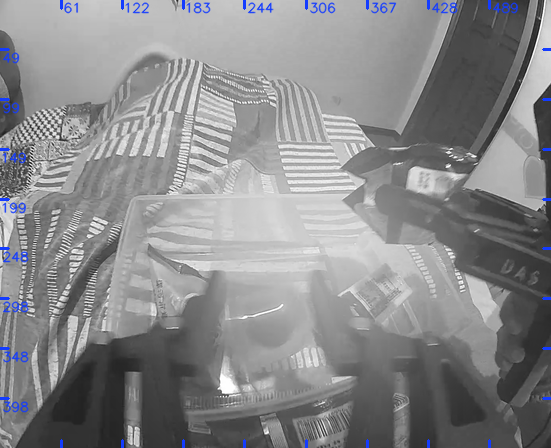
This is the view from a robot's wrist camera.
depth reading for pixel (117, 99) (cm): 48
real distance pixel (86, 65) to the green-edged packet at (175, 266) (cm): 144
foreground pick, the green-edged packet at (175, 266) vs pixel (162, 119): green-edged packet at (175, 266)
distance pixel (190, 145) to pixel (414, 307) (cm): 40
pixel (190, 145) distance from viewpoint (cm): 38
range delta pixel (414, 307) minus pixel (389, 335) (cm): 16
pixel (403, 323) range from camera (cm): 21
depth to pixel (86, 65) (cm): 79
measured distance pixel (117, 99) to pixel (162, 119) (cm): 29
